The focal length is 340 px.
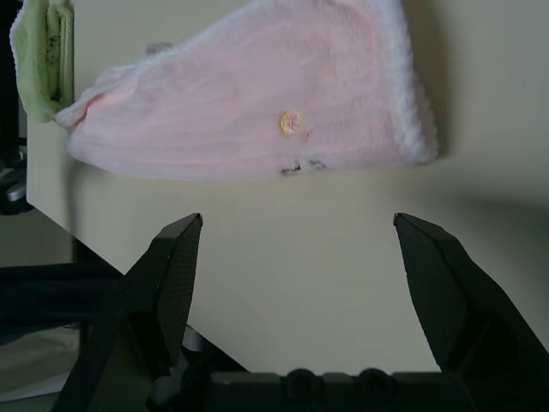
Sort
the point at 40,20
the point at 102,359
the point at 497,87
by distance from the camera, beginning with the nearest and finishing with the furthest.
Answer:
1. the point at 102,359
2. the point at 497,87
3. the point at 40,20

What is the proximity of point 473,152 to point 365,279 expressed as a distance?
105 mm

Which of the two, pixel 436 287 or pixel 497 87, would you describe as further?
pixel 497 87

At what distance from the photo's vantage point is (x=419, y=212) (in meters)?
0.203

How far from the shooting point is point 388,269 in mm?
222

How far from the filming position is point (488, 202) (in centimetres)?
17.8

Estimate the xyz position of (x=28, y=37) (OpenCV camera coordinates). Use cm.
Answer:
(-32.9, -23.0, 45.7)

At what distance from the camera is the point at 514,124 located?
164 millimetres

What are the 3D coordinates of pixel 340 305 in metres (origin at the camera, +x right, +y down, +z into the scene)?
(0.051, 0.072, 0.244)

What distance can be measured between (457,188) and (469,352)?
0.128 meters

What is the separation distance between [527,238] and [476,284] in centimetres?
11.8

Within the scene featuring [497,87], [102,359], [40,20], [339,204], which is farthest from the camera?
[40,20]

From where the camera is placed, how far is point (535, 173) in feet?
0.534

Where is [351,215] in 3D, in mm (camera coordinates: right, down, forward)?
(57, 7, 235)

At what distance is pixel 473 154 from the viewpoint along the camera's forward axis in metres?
0.179

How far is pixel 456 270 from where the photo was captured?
87 mm

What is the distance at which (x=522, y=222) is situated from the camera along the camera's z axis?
17.0cm

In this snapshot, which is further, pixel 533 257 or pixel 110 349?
pixel 533 257

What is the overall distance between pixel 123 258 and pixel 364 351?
329 millimetres

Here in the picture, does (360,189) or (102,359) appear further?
(360,189)

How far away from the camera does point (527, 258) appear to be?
171 mm

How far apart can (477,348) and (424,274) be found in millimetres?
28

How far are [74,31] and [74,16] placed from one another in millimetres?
18
